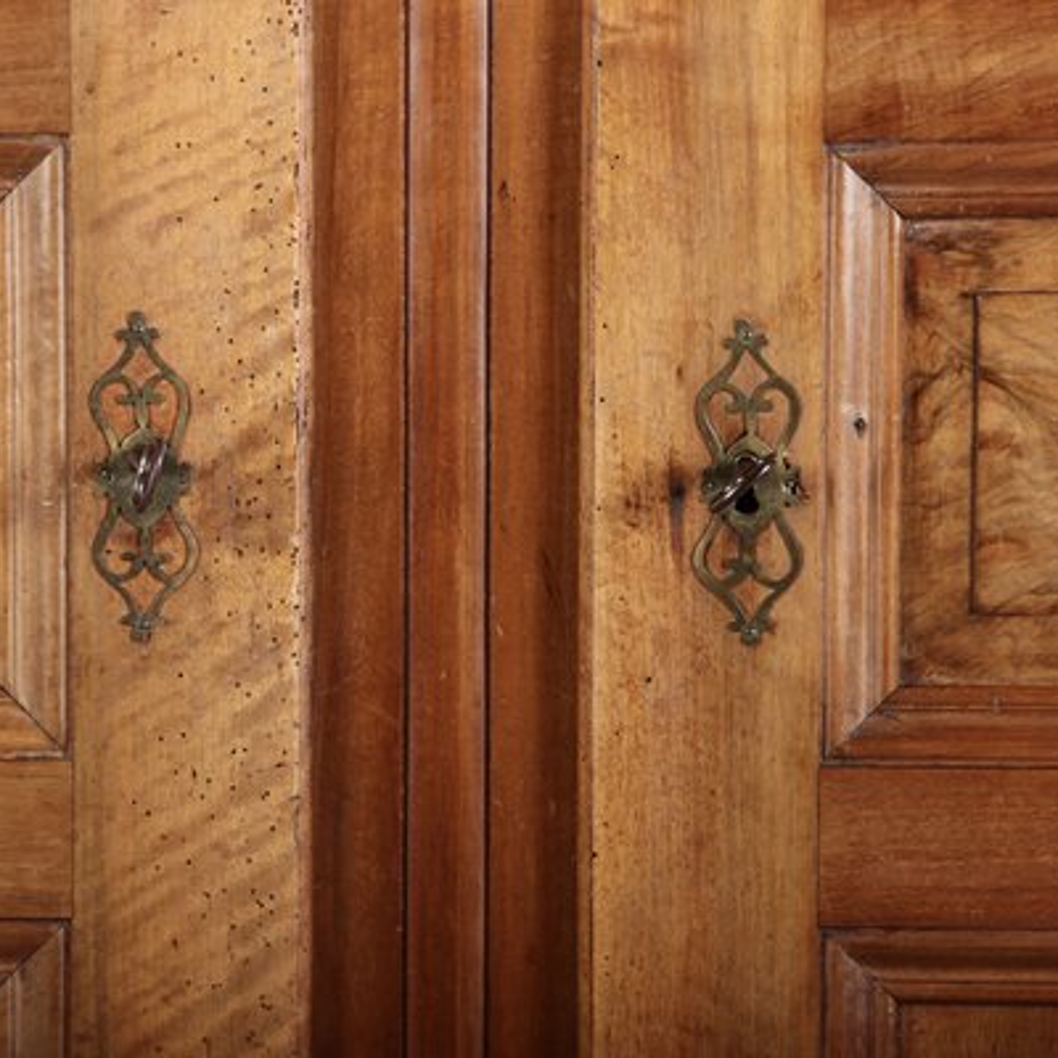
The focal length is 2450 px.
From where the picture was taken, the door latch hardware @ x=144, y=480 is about one hundred three centimetres away.
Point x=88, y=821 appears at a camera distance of one hundred five centimetres.
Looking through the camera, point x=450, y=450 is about one hundred five centimetres away.
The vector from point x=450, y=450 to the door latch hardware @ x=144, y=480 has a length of thirteen centimetres.
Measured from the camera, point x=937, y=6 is one hundred four centimetres away.
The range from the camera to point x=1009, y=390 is one hundred four centimetres.
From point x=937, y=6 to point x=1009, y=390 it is sixteen centimetres.
